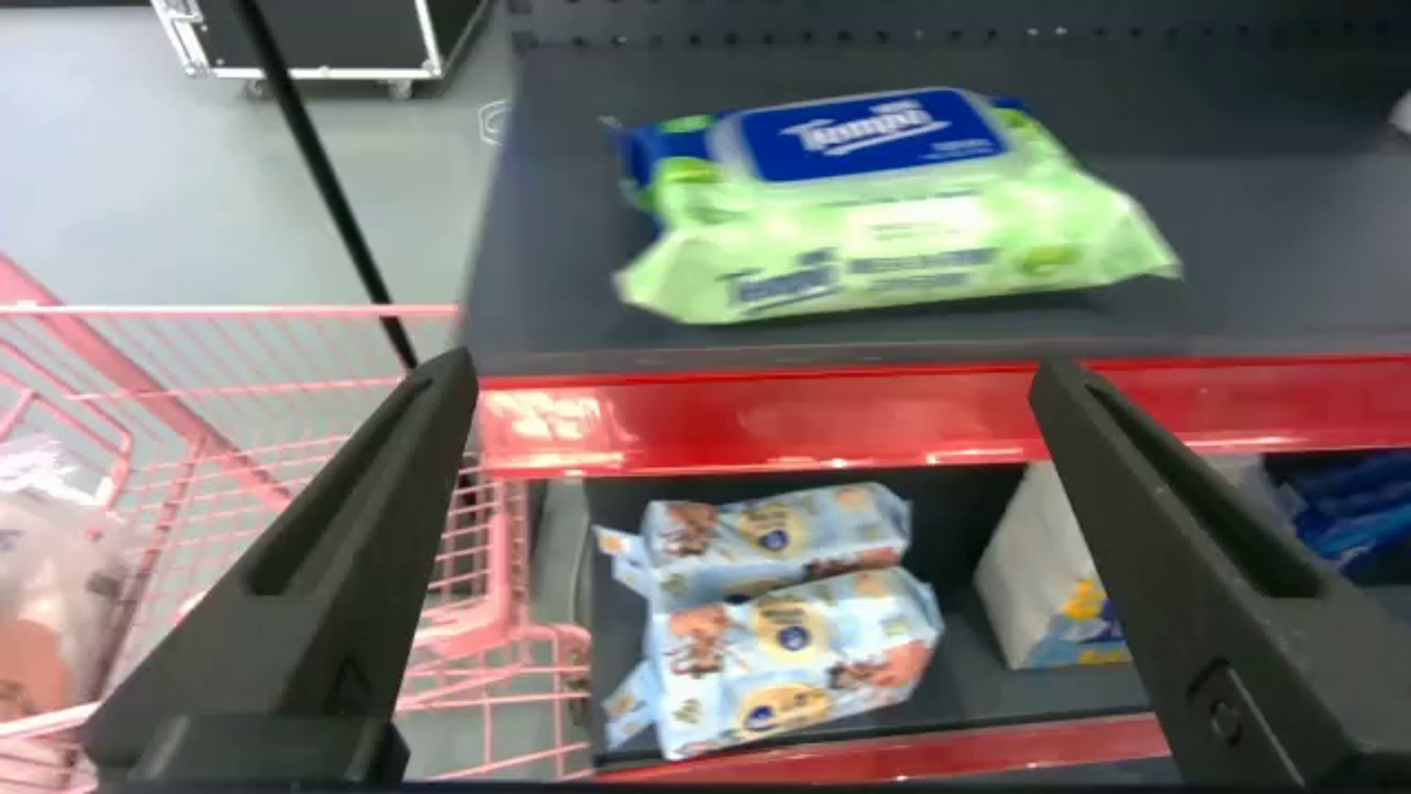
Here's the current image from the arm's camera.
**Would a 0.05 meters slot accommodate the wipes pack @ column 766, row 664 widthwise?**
No.

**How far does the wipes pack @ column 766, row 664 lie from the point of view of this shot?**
About 0.514 meters.

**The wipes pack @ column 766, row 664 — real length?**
About 0.269 meters.

